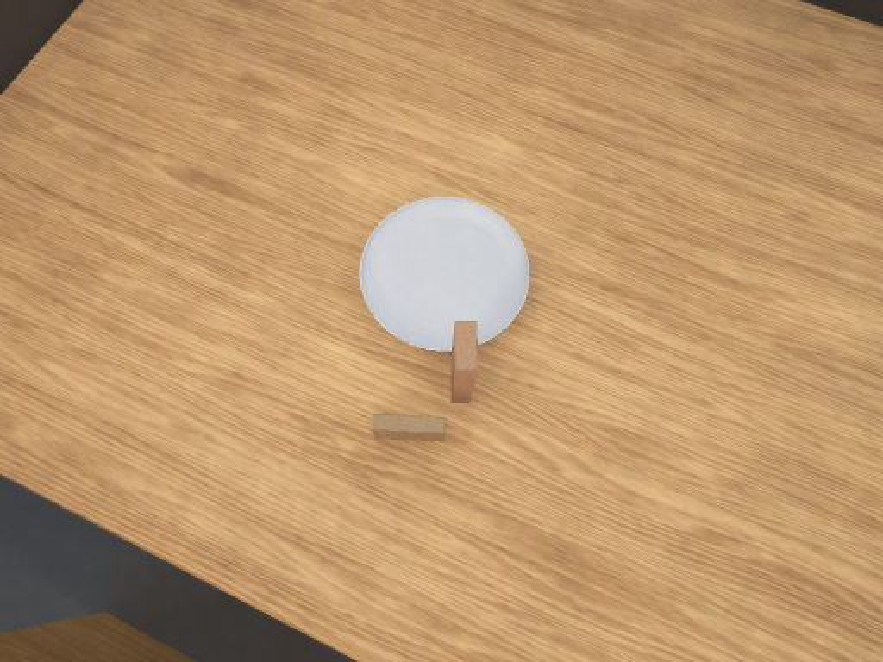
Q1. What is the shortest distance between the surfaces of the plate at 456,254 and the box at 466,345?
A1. 6 millimetres.

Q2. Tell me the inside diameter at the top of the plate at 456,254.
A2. 138 millimetres.

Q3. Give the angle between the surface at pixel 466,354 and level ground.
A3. 0 degrees.

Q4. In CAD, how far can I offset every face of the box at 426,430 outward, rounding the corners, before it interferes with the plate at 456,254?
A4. 57 millimetres.

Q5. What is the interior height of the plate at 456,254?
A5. 10 millimetres.

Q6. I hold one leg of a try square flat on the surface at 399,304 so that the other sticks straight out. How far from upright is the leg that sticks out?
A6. 0 degrees.

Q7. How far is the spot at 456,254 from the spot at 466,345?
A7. 147 millimetres.

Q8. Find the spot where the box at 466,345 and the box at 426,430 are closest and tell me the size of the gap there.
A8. 19 millimetres.

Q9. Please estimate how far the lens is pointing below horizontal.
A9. 70 degrees.

